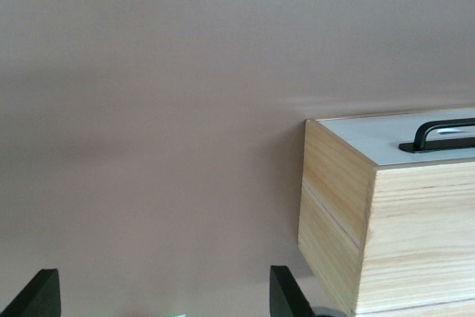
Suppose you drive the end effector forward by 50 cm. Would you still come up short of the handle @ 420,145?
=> No
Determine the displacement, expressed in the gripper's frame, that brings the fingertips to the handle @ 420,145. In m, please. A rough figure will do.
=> right by 0.30, up by 0.03 and forward by 0.28
